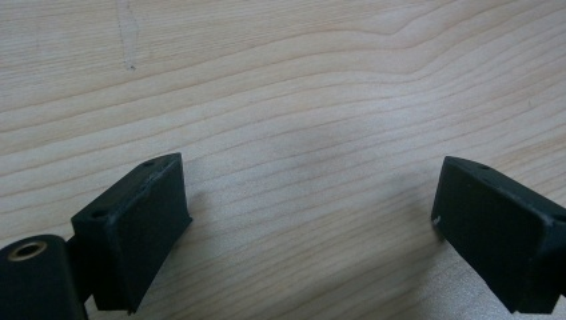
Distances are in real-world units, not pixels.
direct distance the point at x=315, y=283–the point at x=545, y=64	142 mm
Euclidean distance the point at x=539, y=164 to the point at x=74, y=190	172 mm
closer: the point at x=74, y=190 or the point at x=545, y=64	the point at x=74, y=190
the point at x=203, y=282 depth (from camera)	90 mm
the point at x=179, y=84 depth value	125 mm
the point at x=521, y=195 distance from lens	65 mm
